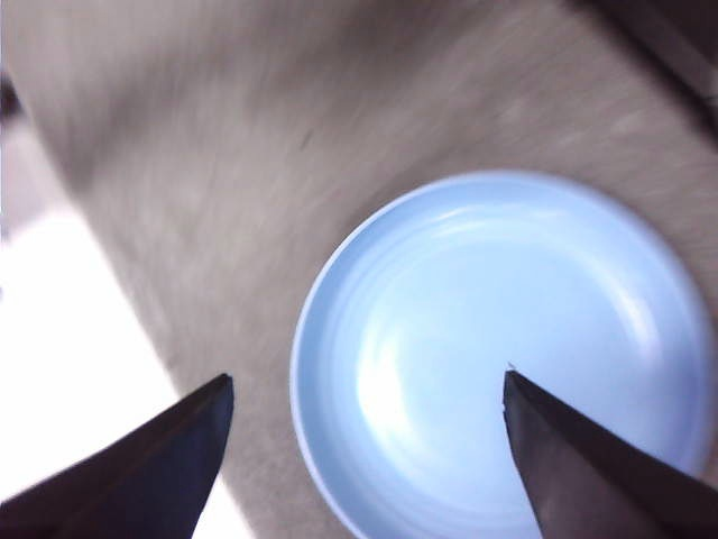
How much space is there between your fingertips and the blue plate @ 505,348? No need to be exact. Around 6 in
